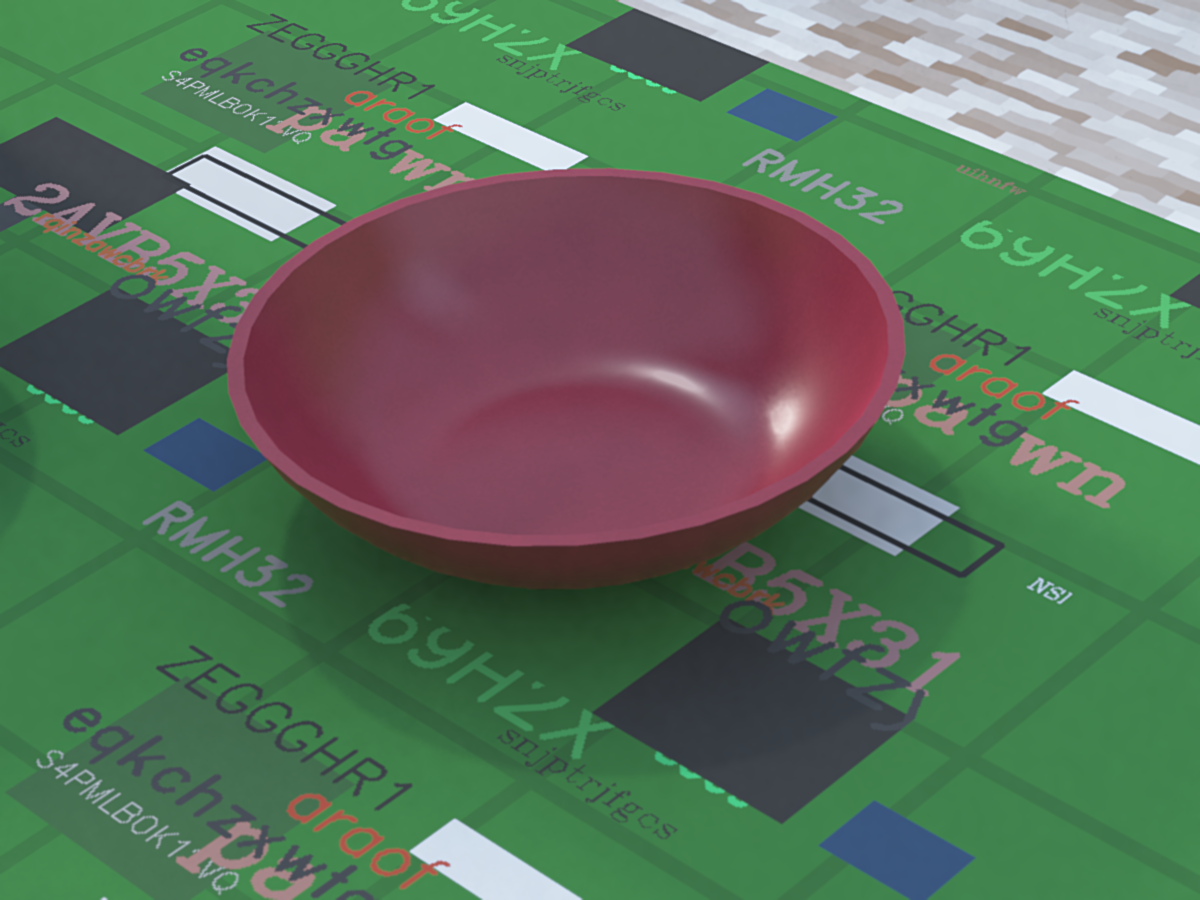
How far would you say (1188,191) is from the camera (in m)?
1.987

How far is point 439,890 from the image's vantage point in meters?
0.492

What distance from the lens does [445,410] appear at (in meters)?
0.594

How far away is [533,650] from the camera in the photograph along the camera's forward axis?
21.26 inches

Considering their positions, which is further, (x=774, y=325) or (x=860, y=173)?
(x=860, y=173)

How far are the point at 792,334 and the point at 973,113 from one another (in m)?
1.523

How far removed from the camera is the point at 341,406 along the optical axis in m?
0.582

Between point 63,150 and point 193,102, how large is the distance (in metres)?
0.034

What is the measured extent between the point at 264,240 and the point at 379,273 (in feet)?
0.213

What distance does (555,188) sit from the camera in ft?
2.000

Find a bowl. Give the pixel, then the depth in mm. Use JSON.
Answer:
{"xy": [567, 372], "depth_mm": 603}

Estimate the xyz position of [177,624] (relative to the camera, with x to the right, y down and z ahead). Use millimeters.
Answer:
(-76, 31, 550)

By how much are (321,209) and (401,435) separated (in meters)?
0.096

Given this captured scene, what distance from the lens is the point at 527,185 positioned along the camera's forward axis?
1.998ft

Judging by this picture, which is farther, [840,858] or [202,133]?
[202,133]

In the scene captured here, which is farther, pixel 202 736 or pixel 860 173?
pixel 860 173

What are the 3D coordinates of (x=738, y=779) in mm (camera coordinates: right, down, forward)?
(23, 55, 510)

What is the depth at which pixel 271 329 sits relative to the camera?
0.575m
